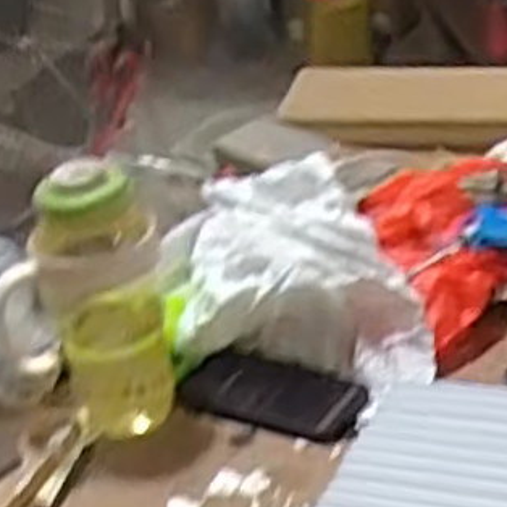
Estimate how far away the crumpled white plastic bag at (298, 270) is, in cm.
100.0
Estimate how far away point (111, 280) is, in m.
0.888
